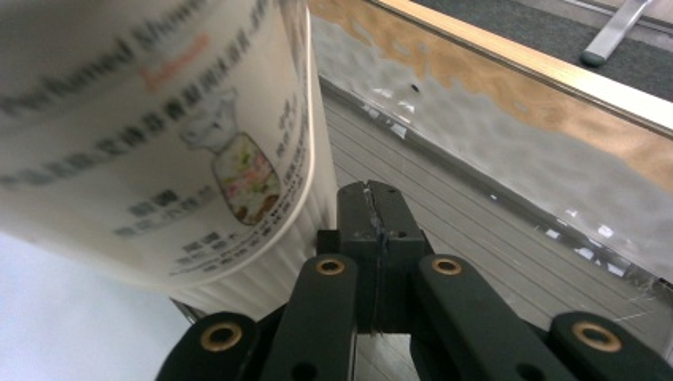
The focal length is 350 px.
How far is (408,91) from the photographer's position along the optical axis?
20.0cm

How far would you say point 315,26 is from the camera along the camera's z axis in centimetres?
22.0

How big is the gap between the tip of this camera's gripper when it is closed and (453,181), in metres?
0.11

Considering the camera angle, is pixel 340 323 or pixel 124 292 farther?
pixel 124 292

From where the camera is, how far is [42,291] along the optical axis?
0.19m

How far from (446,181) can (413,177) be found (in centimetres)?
1.9

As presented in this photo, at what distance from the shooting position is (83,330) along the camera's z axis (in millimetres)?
179

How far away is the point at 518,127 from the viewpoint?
6.41 inches

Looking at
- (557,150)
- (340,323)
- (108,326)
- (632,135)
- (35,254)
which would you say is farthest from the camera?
(35,254)

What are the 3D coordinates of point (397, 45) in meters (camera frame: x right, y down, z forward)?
(0.032, -0.075, 0.179)

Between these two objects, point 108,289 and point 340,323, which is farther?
point 108,289

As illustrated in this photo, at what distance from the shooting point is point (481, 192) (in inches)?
7.72

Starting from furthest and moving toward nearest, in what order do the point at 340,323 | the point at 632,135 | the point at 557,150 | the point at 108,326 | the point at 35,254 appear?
1. the point at 35,254
2. the point at 108,326
3. the point at 557,150
4. the point at 632,135
5. the point at 340,323

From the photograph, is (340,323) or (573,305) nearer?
(340,323)

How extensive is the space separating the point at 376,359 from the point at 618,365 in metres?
0.12

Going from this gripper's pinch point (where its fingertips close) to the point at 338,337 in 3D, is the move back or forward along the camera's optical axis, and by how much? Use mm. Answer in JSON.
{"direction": "back", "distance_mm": 59}

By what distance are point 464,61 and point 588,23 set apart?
1389 mm

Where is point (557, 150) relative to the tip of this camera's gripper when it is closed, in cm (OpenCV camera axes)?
(9.2, -2.5, 4.4)

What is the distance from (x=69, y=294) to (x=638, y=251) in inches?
11.60

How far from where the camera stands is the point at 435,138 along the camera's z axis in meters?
0.21

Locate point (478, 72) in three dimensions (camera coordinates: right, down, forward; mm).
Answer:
(65, -53, 155)

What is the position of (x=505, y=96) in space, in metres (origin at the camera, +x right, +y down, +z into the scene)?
(0.076, -0.042, 0.154)

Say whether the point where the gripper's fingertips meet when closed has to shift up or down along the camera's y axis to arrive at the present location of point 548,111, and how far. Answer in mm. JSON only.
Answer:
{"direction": "up", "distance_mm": 40}

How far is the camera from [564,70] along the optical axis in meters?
0.14

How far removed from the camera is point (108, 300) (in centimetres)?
18.6

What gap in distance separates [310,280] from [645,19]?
1.61 m

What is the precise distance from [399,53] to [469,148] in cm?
6.7
